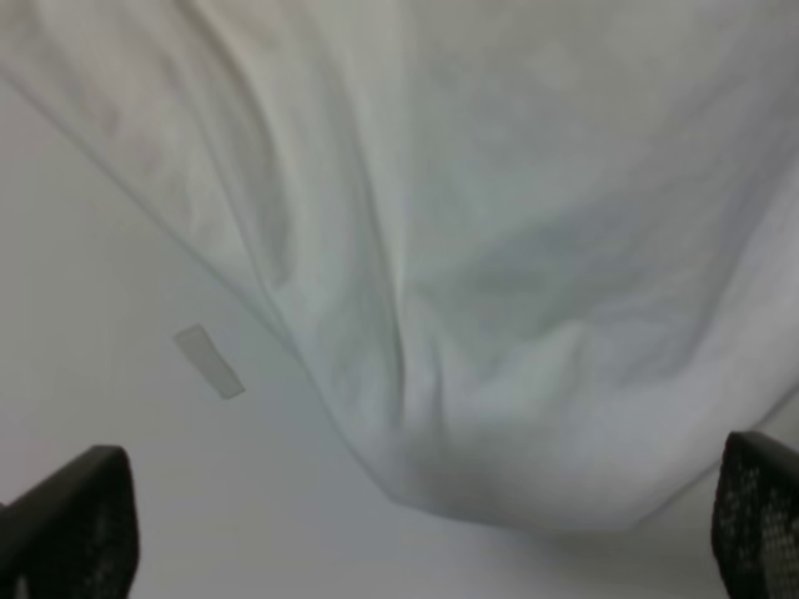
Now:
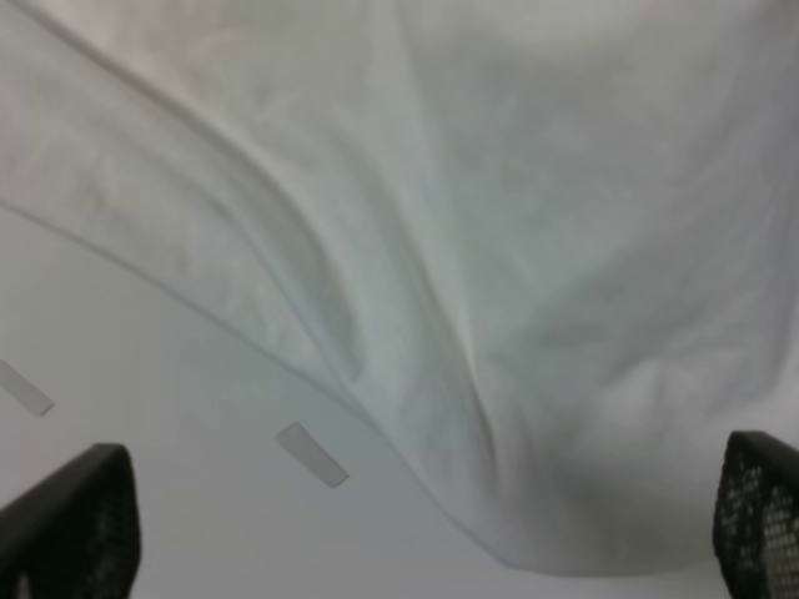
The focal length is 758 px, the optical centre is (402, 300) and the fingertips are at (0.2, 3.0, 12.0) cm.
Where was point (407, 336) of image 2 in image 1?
[341, 251]
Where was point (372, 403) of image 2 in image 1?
[290, 315]
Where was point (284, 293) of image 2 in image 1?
[218, 181]
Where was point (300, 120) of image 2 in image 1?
out of view
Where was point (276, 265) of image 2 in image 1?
[217, 147]
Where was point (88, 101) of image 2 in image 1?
out of view
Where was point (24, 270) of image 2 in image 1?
out of view
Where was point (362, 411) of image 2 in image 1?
[277, 322]
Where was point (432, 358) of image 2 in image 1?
[362, 279]
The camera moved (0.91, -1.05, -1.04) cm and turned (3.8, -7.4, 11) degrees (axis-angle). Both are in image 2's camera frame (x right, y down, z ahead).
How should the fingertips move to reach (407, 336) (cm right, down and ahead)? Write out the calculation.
Match in image 1: (341, 251)
Lens distortion: small
With the camera's turn undone = (341, 251) rotated by (-3.8, 7.4, -11) degrees = (435, 304)
Parallax in y = 304 - 336 = -32 px
Pixels from centre = 304 - 300 = 4 px
Depth = (focal length × move down - pixels from centre × move ahead) / parallax = (758 × (-1.05) - 4 × (-1.04)) / (-32) = (-795.9 - (-4.16)) / (-32) = -791.74 / (-32) = 24.7 cm
Right of the camera = (x - centre x) × depth / focal length = (407 - 402) × 24.7 / 758 = 0.2 cm
Down from the camera = (y - centre y) × depth / focal length = (336 - 300) × 24.7 / 758 = 1.2 cm
Offset = (right, down, depth) - fingertips = (0.2, 1.2, 24.7) - (0.2, 3.0, 12.0) = (0.0, -1.8, 12.7) cm
Between the fingers? no
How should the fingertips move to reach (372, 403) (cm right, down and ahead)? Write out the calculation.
Match in image 1: (290, 315)
Lens distortion: small
With the camera's turn undone = (290, 315) rotated by (-3.8, 7.4, -11) degrees = (398, 376)
Parallax in y = 376 - 403 = -27 px
Pixels from centre = 376 - 300 = 76 px
Depth = (focal length × move down - pixels from centre × move ahead) / parallax = (758 × (-1.05) - 76 × (-1.04)) / (-27) = (-795.9 - (-79.04)) / (-27) = -716.86 / (-27) = 26.6 cm
Right of the camera = (x - centre x) × depth / focal length = (372 - 402) × 26.6 / 758 = -1.1 cm
Down from the camera = (y - centre y) × depth / focal length = (403 - 300) × 26.6 / 758 = 3.6 cm
Offset = (right, down, depth) - fingertips = (-1.1, 3.6, 26.6) - (0.2, 3.0, 12.0) = (-1.3, 0.6, 14.6) cm
Between the fingers? no
